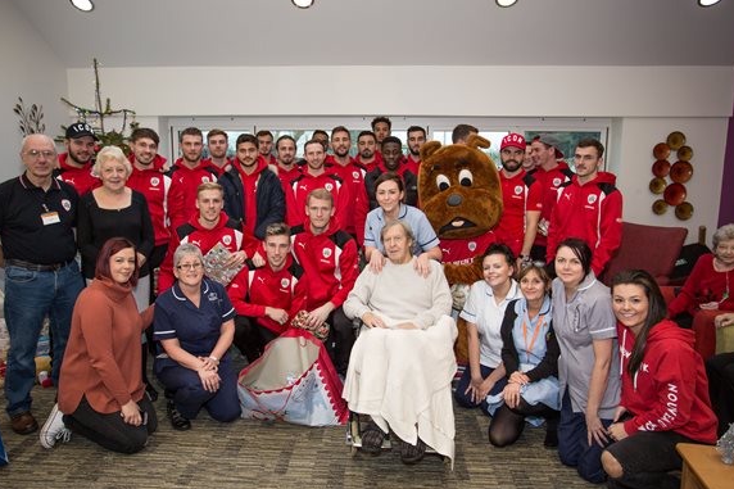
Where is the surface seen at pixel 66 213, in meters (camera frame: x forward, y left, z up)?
(2.80, 1.71, 0.18)

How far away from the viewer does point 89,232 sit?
2.87 meters

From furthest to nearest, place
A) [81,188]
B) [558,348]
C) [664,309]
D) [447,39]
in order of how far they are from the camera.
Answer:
[447,39]
[81,188]
[558,348]
[664,309]

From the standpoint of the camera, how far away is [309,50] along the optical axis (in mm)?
5087

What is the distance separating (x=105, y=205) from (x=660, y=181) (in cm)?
537

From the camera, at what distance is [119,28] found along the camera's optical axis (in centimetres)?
490

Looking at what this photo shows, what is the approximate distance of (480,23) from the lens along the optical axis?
4.75 m

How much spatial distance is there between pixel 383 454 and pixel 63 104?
5.07 m

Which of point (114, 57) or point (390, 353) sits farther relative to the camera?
point (114, 57)

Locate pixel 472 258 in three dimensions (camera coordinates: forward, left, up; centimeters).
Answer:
(332, -71, -9)

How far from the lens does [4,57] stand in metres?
4.52

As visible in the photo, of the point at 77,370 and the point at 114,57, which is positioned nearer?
the point at 77,370

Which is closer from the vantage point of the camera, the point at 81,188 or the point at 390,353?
the point at 390,353

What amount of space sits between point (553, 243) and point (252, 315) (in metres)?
2.18

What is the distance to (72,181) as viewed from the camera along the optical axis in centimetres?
356

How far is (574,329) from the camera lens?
2500 mm

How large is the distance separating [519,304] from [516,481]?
920mm

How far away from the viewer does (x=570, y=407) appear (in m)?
2.62

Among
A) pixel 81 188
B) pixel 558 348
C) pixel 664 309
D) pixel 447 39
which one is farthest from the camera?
pixel 447 39

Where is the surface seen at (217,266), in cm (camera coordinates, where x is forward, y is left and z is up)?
(322, 97, -14)

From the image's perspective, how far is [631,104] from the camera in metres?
5.27

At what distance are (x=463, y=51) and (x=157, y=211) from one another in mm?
3402

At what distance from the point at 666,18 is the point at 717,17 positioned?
1.57ft
